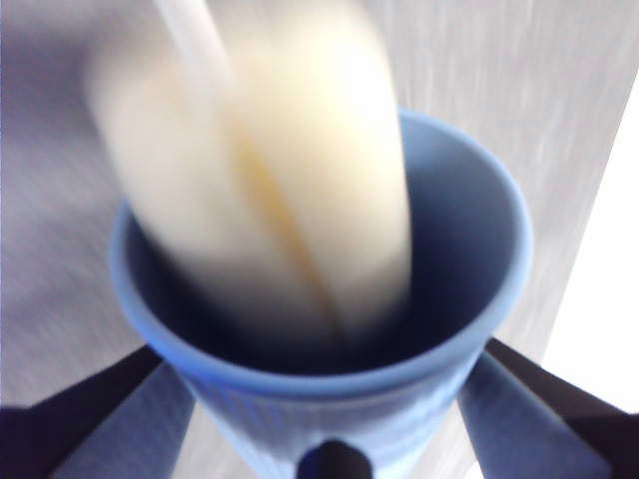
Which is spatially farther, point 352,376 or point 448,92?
point 448,92

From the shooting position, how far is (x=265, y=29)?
147 mm

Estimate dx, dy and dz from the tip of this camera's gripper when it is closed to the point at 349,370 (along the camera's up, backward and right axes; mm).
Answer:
(-14, 0, 7)

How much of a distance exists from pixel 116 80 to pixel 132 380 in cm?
9.4

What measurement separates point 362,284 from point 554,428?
0.183 ft

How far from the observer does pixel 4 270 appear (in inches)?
5.29

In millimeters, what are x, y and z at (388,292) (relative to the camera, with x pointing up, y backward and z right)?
(-16, -128, 17)

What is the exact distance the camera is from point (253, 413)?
0.070m

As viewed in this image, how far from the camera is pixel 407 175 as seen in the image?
11.4cm

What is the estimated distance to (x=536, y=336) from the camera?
2.404 feet

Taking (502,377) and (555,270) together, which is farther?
(555,270)

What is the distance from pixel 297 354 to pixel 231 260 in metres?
0.036

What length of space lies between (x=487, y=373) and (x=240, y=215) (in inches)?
2.71

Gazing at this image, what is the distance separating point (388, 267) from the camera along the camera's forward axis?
12.4 centimetres

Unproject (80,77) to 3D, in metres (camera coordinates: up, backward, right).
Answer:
(0.046, -0.131, -0.071)

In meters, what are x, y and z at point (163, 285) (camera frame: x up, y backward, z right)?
(-0.010, -0.095, -0.035)

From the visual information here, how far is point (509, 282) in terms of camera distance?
2.86 inches

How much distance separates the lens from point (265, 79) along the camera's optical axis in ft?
0.426

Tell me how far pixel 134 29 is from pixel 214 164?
64 mm

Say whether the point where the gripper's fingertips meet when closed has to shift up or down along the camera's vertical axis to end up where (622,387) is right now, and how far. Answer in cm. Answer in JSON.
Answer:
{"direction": "down", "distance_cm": 22.2}

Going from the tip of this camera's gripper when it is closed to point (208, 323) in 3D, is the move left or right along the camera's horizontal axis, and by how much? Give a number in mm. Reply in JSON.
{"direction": "left", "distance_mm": 32}

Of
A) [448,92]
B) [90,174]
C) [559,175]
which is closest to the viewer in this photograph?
[90,174]

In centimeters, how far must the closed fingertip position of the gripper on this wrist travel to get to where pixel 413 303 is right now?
2.7

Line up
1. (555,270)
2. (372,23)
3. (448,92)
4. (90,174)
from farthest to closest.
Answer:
(555,270), (448,92), (372,23), (90,174)

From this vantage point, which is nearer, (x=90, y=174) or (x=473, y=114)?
(x=90, y=174)

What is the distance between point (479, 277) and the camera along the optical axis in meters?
0.097

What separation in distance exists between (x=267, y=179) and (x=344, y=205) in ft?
0.068
